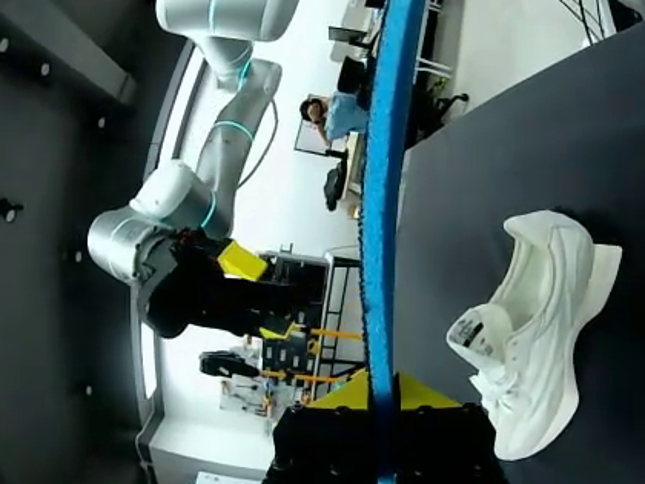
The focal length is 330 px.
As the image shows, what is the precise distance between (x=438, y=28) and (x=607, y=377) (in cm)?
415.0

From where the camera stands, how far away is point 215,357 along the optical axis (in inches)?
100.99

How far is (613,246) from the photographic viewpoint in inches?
8.48

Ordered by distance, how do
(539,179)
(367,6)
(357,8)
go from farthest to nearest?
(357,8)
(367,6)
(539,179)

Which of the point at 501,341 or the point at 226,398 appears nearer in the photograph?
the point at 501,341

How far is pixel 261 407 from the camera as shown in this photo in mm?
3385

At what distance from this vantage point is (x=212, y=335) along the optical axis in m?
3.318

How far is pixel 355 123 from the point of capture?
234.3 centimetres

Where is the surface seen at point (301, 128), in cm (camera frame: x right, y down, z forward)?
(-23.6, -112.6, 310.8)

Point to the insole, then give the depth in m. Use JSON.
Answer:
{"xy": [387, 180], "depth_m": 0.070}

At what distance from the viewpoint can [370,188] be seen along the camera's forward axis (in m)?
0.072

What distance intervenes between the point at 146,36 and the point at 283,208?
2.508m

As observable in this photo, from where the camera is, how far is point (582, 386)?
0.753 feet

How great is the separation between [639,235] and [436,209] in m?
0.524

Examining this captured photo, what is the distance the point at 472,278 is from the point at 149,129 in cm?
320.6

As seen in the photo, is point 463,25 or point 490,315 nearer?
point 490,315

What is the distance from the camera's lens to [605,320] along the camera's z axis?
22.1 cm

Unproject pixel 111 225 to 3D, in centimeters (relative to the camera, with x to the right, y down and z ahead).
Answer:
(-32.5, -2.7, 41.7)
